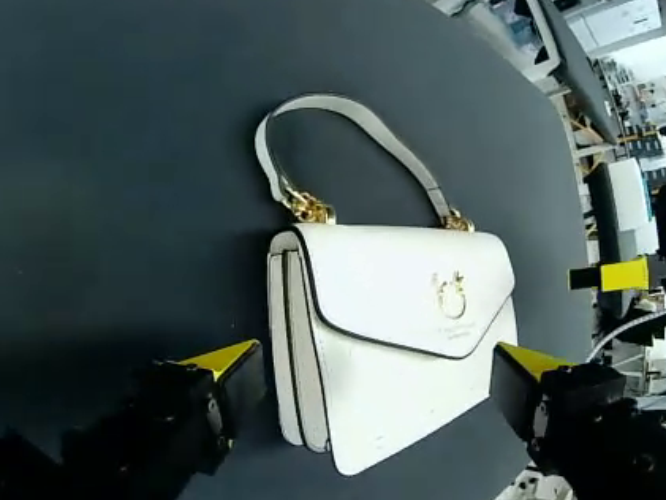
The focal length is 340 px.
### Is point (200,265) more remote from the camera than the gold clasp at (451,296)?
no

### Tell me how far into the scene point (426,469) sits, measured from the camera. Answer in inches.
Its depth is about 10.1 in.

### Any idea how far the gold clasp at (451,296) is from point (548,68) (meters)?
Just about 1.420 m.

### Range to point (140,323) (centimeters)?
15.7 cm or so.

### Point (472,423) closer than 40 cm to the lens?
yes

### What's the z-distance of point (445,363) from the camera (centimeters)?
Roughly 20.3 cm from the viewpoint.

